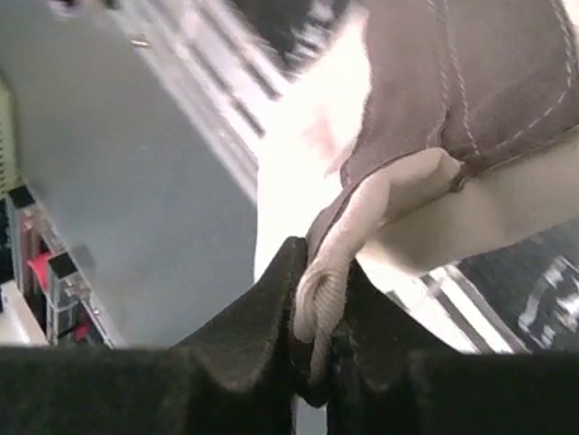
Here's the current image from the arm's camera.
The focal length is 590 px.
Which one's nearer, the spot at (72, 340) or the spot at (333, 231)?

That's the spot at (333, 231).

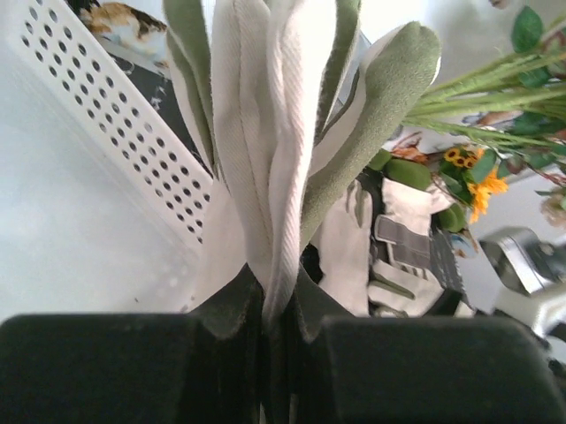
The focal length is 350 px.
Which one's nearer, the spot at (456, 194) or the spot at (506, 44)?

That's the spot at (506, 44).

